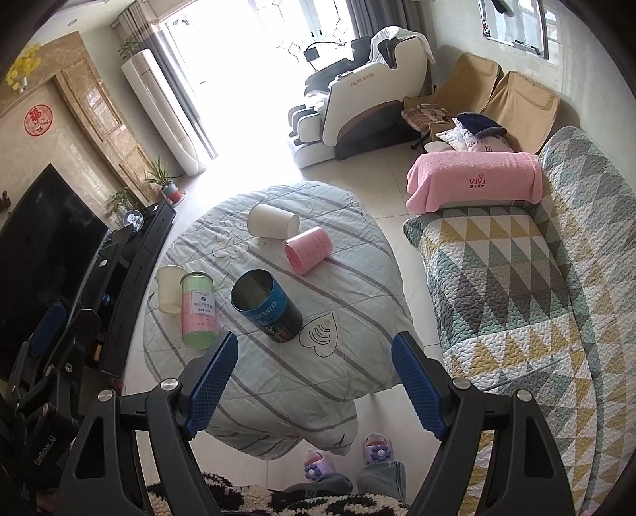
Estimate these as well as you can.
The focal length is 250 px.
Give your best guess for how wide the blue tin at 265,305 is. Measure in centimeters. Probably around 6cm.
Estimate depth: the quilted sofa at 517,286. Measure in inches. Maybe 24in.
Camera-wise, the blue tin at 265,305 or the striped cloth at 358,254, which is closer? The blue tin is in front.
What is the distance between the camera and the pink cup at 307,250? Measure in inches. Roughly 16in.
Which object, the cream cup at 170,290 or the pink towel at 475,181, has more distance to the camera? I think the pink towel.
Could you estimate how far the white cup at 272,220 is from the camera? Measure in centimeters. Approximately 46cm.
